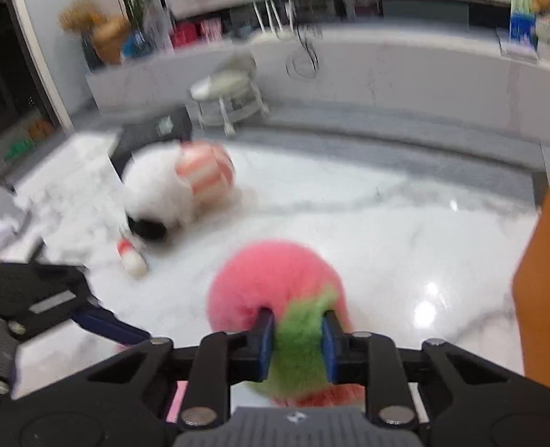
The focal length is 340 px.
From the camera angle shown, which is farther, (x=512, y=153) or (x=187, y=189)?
(x=512, y=153)

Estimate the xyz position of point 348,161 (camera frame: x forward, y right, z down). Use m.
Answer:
(1.075, 0.237, -0.205)

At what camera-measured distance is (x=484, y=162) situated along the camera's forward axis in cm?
93.9

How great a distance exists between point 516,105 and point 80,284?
1.33 metres

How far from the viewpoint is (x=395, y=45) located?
1069mm

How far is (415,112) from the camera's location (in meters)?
1.21

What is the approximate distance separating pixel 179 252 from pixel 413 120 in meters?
1.17

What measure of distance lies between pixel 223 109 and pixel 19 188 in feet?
3.04

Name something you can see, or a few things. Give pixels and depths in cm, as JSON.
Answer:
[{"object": "pink fluffy peach plush", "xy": [273, 282], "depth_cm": 14.7}]

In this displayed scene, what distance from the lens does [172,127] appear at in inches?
16.25

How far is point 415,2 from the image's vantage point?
113.1cm

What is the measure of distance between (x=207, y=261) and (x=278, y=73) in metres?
1.33

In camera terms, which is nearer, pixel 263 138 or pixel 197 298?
pixel 197 298

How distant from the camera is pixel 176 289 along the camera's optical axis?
27.0cm

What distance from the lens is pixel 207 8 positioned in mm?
1613

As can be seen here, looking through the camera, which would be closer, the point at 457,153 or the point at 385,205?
the point at 385,205

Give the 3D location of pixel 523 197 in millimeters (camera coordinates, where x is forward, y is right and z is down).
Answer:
(793, 721, -86)

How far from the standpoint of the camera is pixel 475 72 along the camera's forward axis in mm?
964
